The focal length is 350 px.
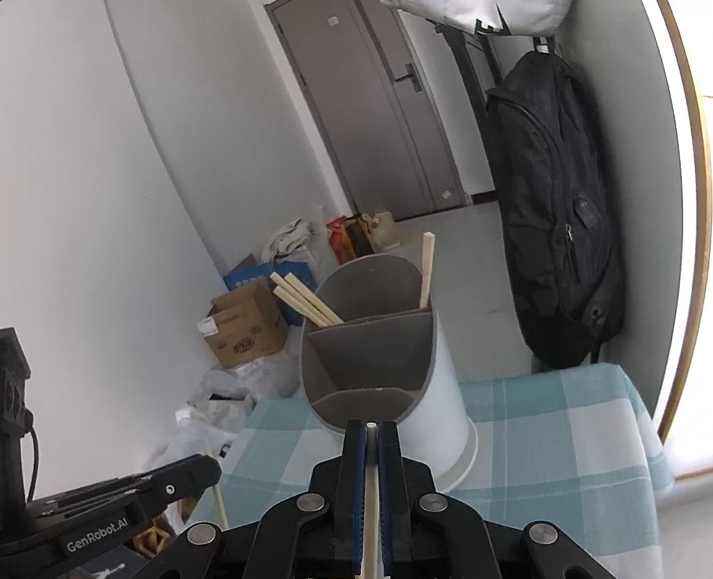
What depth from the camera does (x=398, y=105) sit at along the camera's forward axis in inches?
85.27

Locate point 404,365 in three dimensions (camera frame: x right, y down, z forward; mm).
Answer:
(35, 55, 253)

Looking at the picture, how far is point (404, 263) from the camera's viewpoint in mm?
255

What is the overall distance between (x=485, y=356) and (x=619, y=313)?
59.9 cm

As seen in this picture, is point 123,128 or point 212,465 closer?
point 212,465

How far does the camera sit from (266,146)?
1.898 metres

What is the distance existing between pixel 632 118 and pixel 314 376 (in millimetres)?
385

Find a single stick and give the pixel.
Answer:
(372,515)

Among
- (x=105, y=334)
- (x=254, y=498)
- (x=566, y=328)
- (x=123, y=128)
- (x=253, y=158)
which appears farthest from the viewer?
(x=253, y=158)

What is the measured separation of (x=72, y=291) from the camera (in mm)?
807

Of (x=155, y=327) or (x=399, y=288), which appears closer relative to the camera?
(x=399, y=288)

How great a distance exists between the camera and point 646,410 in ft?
0.916

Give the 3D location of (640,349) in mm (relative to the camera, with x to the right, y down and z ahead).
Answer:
(364, 62, 342)

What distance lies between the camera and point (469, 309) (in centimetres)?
122.8

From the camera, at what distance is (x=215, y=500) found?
0.306 metres

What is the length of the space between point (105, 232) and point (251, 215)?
0.826 m

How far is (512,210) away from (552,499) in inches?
13.10

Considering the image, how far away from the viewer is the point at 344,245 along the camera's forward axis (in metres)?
2.009
